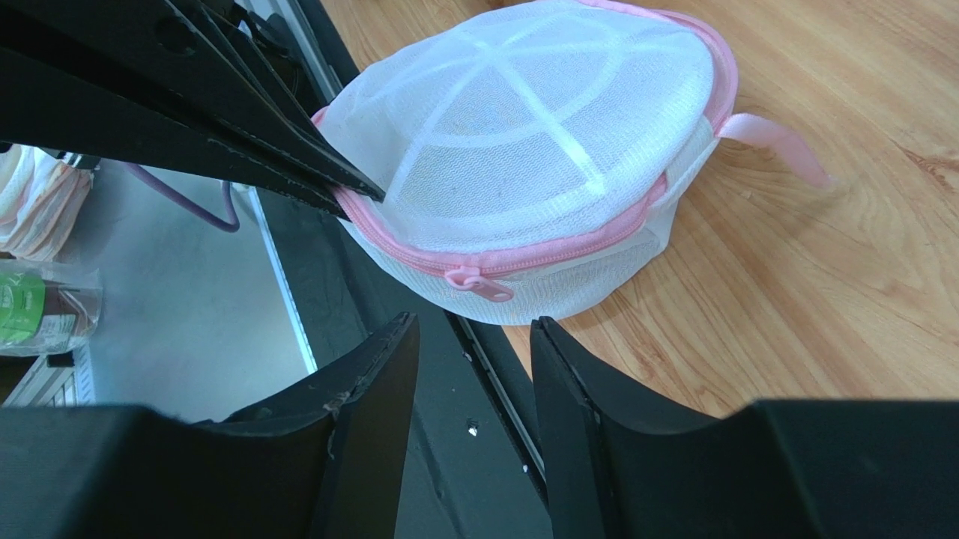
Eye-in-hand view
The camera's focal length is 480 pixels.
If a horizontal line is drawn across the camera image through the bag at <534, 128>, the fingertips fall below it.
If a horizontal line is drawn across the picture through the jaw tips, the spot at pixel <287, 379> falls below it.
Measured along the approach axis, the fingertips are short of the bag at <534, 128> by 2.0 inches.
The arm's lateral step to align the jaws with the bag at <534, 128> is 0.8 inches right.
